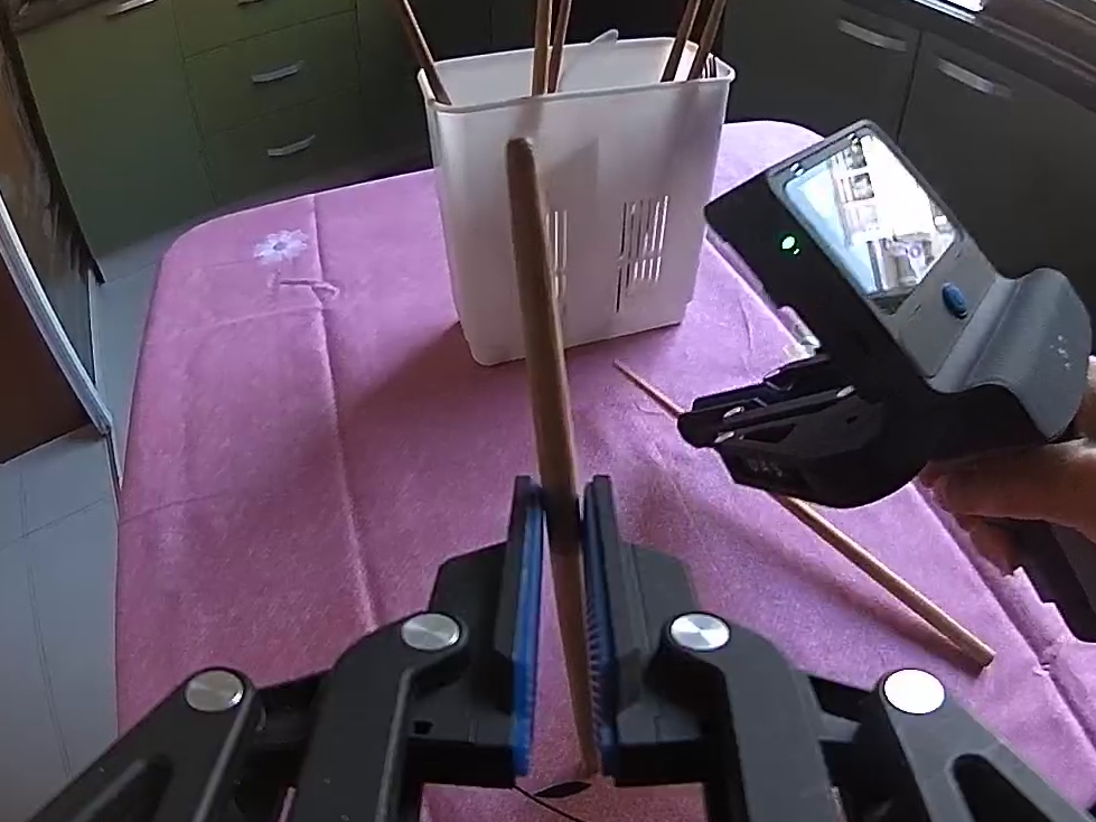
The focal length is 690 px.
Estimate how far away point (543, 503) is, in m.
0.124
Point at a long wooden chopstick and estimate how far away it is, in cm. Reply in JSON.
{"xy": [438, 90], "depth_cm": 28.3}
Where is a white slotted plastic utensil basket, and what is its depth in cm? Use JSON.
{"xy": [624, 145], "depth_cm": 30.9}
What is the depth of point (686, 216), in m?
0.352
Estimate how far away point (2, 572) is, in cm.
95.7
